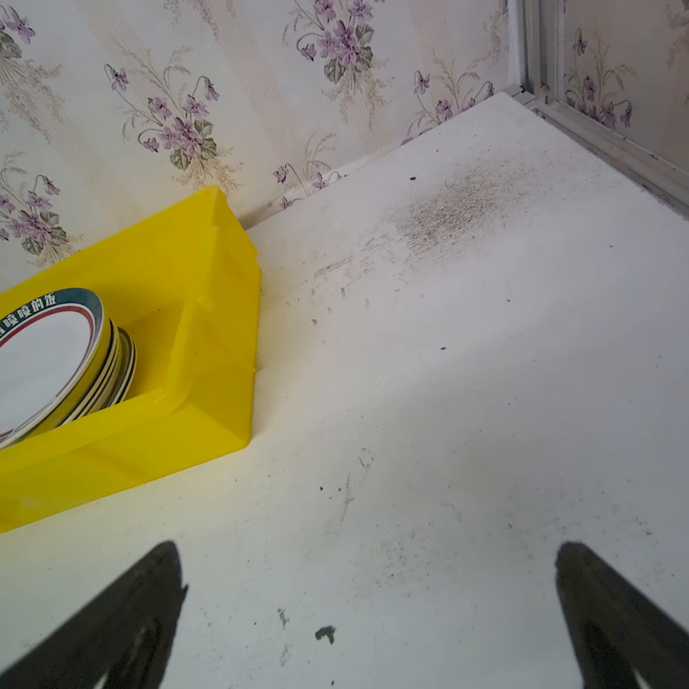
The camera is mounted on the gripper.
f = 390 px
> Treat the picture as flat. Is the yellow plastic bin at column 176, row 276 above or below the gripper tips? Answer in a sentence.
In the picture, the yellow plastic bin at column 176, row 276 is above the gripper tips.
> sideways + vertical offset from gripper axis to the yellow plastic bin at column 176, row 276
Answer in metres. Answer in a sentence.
It's 0.211 metres to the left and 0.048 metres down.
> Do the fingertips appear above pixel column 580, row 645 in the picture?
Yes.
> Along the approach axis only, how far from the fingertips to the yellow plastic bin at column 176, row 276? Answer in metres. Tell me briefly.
Around 0.367 metres forward.
